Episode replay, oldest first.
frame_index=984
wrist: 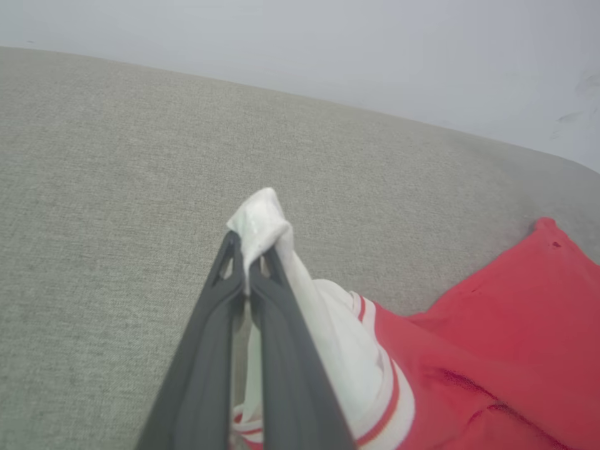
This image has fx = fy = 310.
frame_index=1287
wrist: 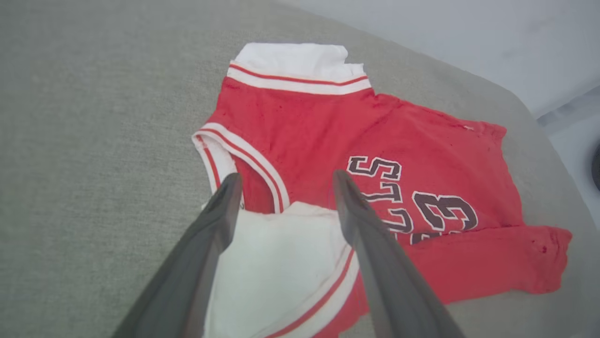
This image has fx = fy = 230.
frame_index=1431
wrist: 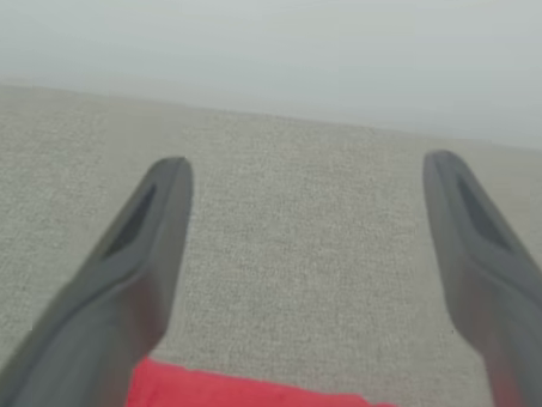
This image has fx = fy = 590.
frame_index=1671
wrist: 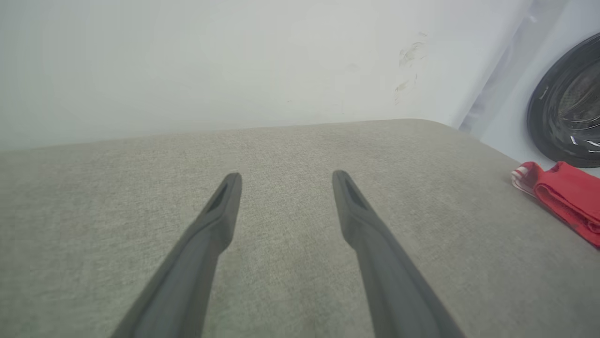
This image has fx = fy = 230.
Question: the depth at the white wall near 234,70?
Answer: Around 45.4 cm.

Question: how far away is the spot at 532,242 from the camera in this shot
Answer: Around 22.4 cm.

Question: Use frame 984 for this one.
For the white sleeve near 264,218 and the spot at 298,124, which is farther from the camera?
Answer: The spot at 298,124.

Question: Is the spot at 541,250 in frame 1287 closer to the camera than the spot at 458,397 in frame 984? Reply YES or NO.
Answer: NO.

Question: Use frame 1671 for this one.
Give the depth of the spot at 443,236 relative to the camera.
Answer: Around 20.6 cm.

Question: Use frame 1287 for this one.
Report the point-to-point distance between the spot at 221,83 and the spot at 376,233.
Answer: Around 22.3 cm.

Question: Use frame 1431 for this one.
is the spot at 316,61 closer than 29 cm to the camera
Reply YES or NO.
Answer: NO.

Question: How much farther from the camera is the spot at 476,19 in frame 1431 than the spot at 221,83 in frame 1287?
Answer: 38.2 cm.

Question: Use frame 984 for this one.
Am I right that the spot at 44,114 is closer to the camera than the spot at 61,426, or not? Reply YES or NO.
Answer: NO.

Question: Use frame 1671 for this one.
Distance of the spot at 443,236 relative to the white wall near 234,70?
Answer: Around 43.5 cm.

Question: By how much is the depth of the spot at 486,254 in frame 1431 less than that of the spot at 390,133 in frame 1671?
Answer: 33.0 cm.

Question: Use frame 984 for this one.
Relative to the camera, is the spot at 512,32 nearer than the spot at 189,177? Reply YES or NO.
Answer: NO.

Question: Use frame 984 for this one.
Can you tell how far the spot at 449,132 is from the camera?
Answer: Around 47.0 cm.

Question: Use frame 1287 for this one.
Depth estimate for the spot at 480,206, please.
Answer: Around 28.1 cm.

